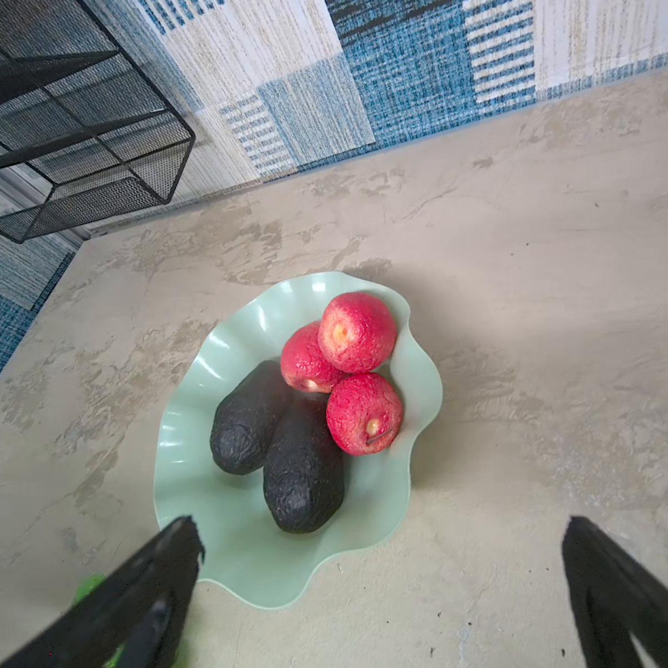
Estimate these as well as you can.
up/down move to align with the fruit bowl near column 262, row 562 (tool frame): 14.0 centimetres down
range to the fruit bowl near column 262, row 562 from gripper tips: 18.1 centimetres
